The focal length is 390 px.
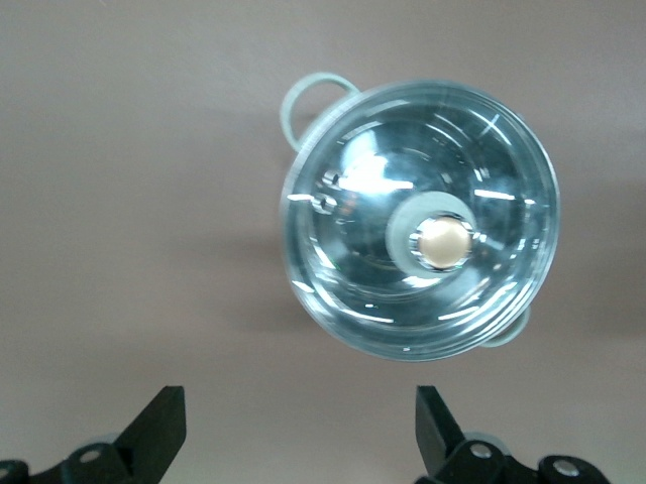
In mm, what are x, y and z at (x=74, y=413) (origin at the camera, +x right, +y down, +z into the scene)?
(-321, 214, 494)

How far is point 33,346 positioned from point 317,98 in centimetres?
45.0

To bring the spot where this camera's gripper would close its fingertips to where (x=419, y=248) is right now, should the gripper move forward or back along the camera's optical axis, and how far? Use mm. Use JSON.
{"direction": "forward", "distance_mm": 115}

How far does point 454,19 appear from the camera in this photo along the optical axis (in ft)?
1.404

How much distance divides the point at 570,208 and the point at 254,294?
1.341ft

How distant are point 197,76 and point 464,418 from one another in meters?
0.553

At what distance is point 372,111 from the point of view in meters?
0.320

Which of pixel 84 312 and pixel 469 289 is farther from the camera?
pixel 84 312

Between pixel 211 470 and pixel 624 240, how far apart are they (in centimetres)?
62.6

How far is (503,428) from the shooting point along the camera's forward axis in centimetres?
55.2

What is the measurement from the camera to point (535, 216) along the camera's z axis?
1.175ft

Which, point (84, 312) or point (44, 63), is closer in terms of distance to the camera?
point (44, 63)

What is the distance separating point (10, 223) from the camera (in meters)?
0.437

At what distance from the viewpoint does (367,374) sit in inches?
20.31

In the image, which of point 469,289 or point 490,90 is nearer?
point 469,289

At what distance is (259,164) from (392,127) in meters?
0.162

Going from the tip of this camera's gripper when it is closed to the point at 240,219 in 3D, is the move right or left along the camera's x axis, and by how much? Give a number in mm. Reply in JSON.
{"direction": "left", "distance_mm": 89}

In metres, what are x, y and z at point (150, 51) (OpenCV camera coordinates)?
(-0.186, -0.206, 0.411)

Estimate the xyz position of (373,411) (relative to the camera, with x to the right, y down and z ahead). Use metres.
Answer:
(0.065, 0.225, 0.529)

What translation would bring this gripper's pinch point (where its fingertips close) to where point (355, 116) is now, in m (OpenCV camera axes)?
(0.034, -0.168, 0.154)

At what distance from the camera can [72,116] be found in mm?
418

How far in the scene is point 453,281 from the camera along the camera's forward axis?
1.319ft

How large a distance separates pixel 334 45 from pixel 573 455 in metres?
0.652

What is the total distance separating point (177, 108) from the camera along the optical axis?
0.425 metres

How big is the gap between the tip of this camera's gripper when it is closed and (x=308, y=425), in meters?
0.402

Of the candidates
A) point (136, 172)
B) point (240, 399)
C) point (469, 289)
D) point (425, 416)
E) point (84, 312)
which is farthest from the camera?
point (240, 399)

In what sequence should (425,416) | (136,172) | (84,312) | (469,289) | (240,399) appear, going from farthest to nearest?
1. (240,399)
2. (84,312)
3. (136,172)
4. (469,289)
5. (425,416)
